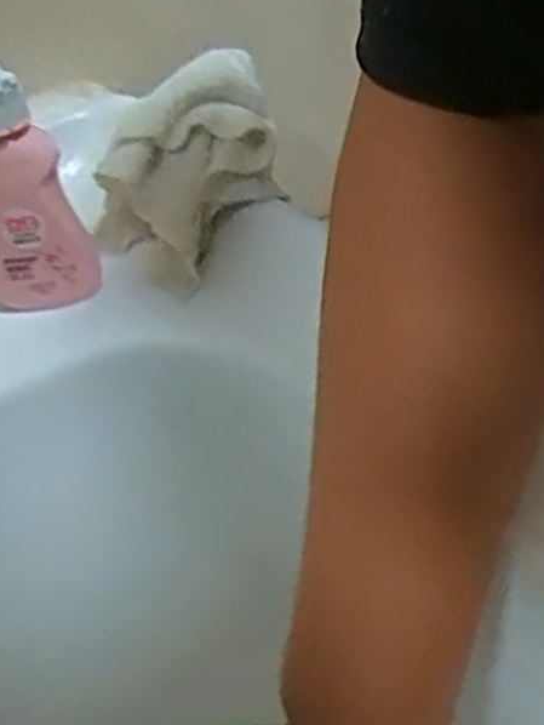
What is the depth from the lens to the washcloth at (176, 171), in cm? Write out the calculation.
Edges: (262, 89), (105, 254)
Real size across the view ≈ 11.6 cm
Size in the image = √((262 - 105)² + (254 - 89)²) = 228 px
Focal length ≈ 880 px
Distance = focal length × real size / size in the image = 880 × 11.6 / 228 = 44.8 cm
